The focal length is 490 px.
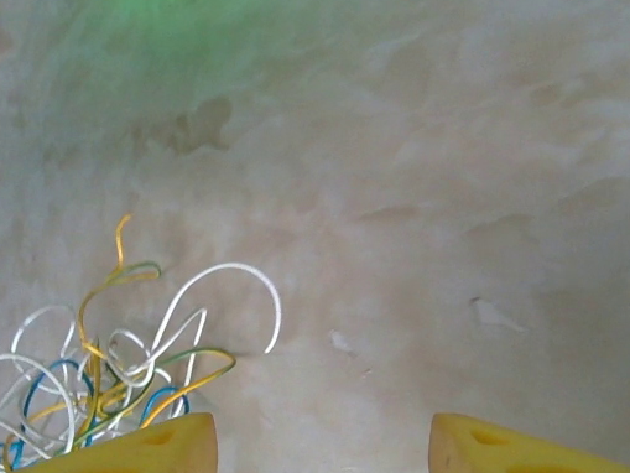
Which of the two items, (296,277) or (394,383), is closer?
(394,383)

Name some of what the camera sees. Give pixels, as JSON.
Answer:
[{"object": "cables", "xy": [109, 367]}]

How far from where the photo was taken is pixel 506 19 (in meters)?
0.16

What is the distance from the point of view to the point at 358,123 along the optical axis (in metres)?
0.18

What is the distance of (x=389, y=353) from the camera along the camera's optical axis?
0.16 meters

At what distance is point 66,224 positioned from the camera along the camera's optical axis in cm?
29.0

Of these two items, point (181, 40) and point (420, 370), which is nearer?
point (420, 370)

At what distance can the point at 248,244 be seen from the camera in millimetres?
202

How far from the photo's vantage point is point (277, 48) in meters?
0.22

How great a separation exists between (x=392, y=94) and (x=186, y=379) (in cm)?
14.2

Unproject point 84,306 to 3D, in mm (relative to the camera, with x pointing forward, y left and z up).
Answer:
(254, 120, -37)

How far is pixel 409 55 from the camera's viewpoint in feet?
0.58

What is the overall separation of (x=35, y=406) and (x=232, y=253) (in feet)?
0.54

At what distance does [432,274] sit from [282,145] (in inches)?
3.37

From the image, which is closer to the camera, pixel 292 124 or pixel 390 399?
pixel 390 399

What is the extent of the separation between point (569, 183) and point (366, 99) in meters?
0.08

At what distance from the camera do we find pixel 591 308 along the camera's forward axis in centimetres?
12.6

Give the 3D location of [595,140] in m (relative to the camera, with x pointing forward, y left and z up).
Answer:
(0.134, -0.078, 0.027)
